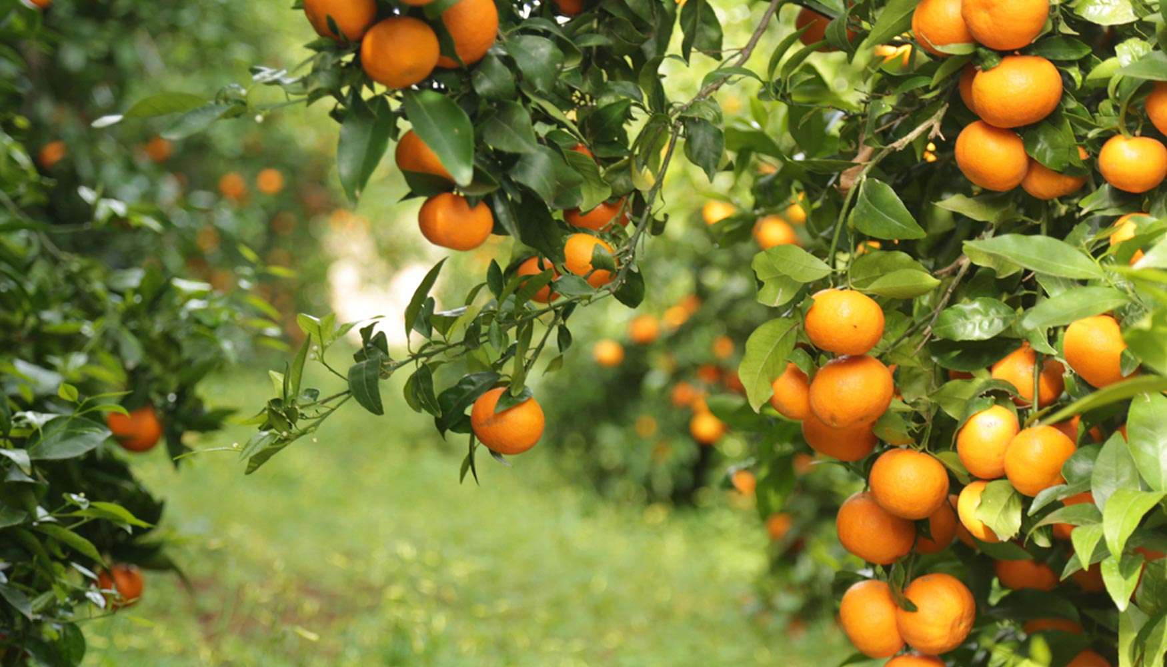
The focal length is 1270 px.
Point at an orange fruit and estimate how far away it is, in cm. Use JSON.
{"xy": [1017, 91], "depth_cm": 98.3}
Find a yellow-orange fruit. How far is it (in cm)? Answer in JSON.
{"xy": [936, 613], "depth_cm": 104.8}
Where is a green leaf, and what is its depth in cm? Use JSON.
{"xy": [1034, 255], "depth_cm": 89.2}
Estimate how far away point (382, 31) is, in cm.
88.2
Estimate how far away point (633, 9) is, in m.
1.071
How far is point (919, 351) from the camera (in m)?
1.066
